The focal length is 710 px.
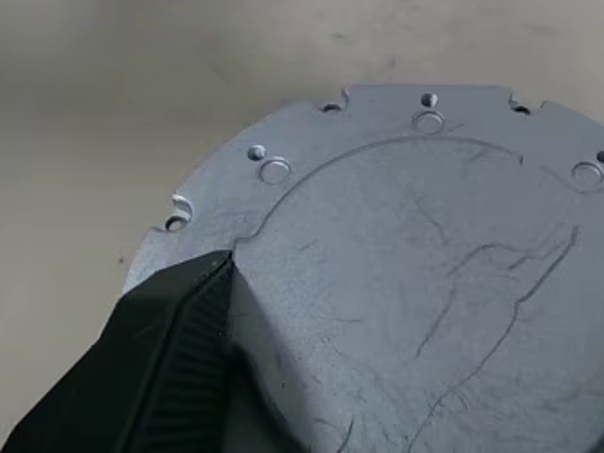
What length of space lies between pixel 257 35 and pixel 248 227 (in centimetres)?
7.7

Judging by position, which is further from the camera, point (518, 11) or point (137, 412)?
point (518, 11)

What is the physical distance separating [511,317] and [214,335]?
0.037 metres

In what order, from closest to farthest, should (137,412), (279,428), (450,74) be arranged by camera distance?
(137,412) < (279,428) < (450,74)

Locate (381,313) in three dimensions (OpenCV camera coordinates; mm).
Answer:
(10, 11, 92)

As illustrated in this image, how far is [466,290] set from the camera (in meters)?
0.092

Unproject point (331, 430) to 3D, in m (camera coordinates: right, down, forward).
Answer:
(0.004, 0.024, 0.085)

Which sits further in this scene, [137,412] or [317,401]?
[317,401]

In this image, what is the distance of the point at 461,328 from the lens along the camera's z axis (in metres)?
0.090

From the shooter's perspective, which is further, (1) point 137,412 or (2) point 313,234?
(2) point 313,234

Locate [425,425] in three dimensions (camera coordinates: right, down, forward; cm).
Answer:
(1.5, 2.3, 8.4)

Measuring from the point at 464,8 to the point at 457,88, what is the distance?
0.208ft

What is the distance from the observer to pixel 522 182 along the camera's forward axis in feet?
0.327

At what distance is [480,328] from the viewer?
0.090m

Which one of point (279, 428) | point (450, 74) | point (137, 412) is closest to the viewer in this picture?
point (137, 412)

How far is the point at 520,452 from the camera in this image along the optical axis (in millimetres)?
82

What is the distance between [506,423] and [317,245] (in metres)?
0.033

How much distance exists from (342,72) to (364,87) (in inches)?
1.85

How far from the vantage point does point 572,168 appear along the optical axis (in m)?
0.102

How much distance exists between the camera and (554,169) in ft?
0.332

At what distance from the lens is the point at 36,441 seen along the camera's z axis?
0.065 m

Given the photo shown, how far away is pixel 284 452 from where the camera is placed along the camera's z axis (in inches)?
3.47

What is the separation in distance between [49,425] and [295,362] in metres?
0.032
